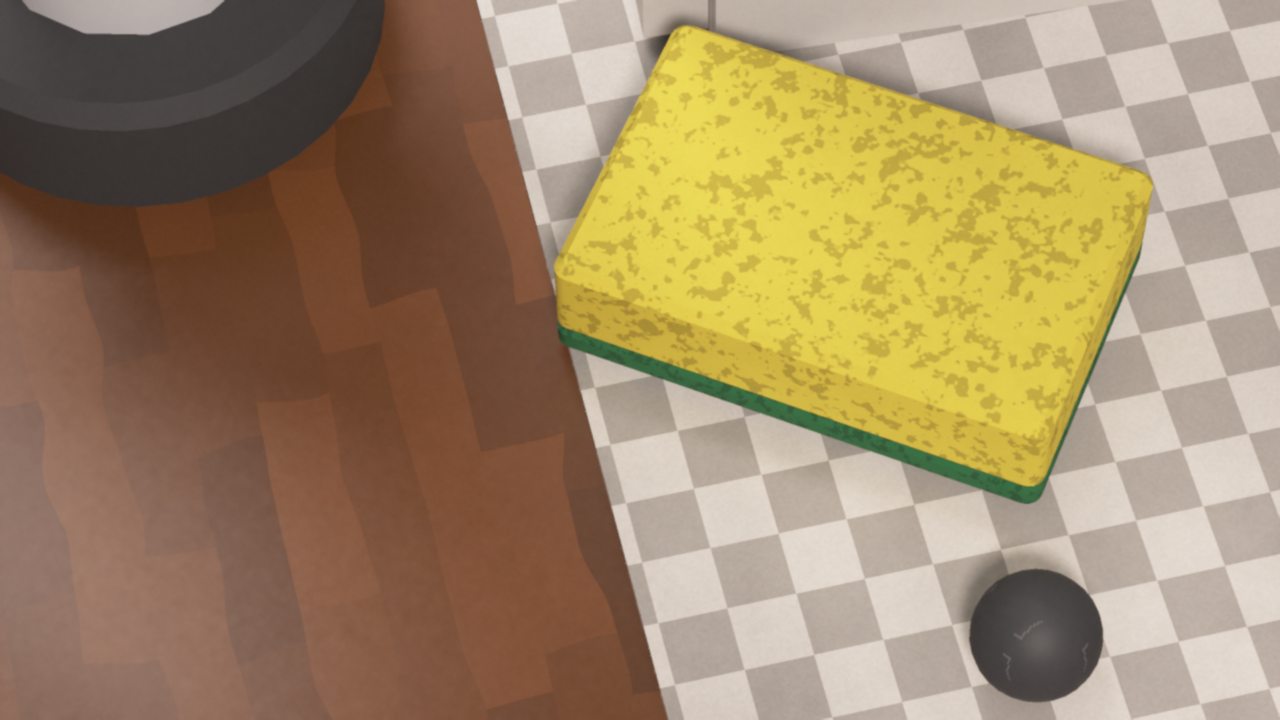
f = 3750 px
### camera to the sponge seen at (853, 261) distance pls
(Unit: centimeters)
73.8cm

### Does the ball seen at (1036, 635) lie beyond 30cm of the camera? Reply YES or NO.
YES

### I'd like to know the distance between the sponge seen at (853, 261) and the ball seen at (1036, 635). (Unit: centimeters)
8.7cm

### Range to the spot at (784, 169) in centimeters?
75.0cm

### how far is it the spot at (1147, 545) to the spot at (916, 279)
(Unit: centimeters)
6.9cm

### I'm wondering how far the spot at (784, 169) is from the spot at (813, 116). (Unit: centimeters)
1.4cm

